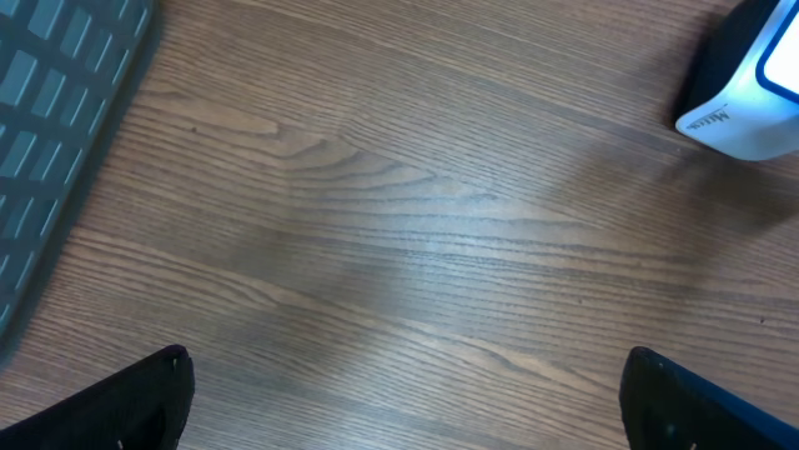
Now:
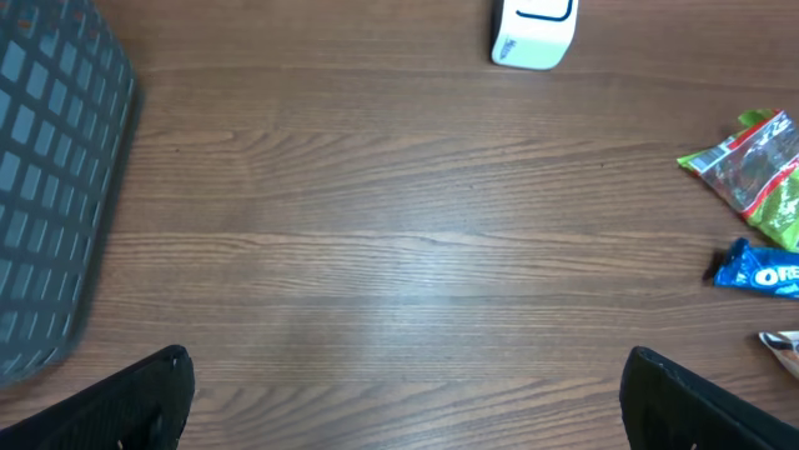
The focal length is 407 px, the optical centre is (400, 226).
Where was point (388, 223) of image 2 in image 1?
[456, 320]
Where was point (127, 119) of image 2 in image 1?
[127, 73]
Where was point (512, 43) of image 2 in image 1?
[722, 116]
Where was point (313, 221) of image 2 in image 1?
[357, 290]
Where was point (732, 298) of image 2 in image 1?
out of view
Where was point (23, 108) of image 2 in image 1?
out of view
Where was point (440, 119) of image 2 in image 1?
[571, 190]
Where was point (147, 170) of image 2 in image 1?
[146, 148]
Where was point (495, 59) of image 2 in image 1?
[679, 125]
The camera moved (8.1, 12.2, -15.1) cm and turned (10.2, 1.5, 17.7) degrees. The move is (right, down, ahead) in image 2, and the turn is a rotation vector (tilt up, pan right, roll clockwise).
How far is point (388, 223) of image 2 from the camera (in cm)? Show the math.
Same point in image 1: (456, 320)
Lens distortion: small
Corrected for the turn = (456, 320) rotated by (-10.2, -1.5, -17.7) degrees = (487, 377)
Disparity in y = 377 − 223 = 154 px
Pixels from centre = 377 − 226 = 151 px
Depth = (focal length × move down − pixels from centre × move ahead) ÷ disparity = (407 × 12.2 − 151 × (-15.1)) ÷ 154 = (4965.4 − (-2280.1)) ÷ 154 = 7245.5 ÷ 154 = 47.0 cm
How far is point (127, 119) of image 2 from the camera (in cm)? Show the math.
Same point in image 1: (127, 73)
Lens distortion: small
Corrected for the turn = (127, 73) rotated by (-10.2, -1.5, -17.7) degrees = (98, 237)
Disparity in y = 237 − 119 = 118 px
Pixels from centre = 237 − 226 = 11 px
Depth = (focal length × move down − pixels from centre × move ahead) ÷ disparity = (407 × 12.2 − 11 × (-15.1)) ÷ 118 = (4965.4 − (-166.1)) ÷ 118 = 5131.5 ÷ 118 = 43.5 cm
